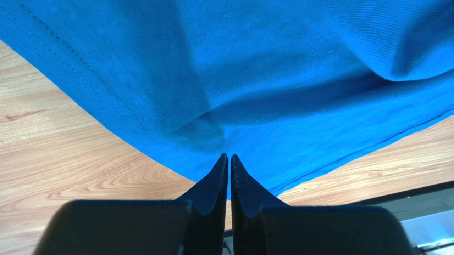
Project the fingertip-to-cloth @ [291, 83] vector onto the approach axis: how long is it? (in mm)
20 mm.
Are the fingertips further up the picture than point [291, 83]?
No.
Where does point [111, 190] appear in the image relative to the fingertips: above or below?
Below.
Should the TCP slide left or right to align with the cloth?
Right.
